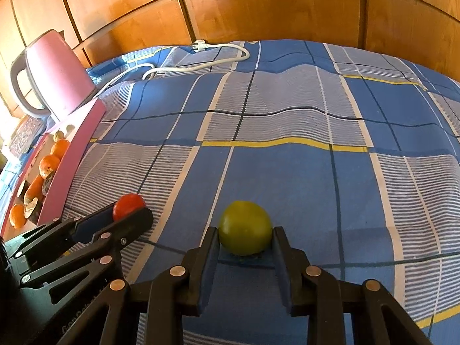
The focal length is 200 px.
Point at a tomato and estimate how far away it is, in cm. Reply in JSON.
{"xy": [128, 203], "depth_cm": 13.6}
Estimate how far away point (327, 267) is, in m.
0.107
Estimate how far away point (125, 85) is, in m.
0.294
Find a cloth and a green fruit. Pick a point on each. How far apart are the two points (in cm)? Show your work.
Cloth: at (383, 173), depth ≈ 14.2 cm
Green fruit: at (246, 230), depth ≈ 10.7 cm
Gap in the image plane ≈ 12.1 cm
Depth gap = 14.2 − 10.7 = 3.5 cm
Distance = √(gap in the image plane² + depth gap²) = √(12.1² + 3.5²) = 12.6 cm
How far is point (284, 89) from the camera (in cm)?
22.8
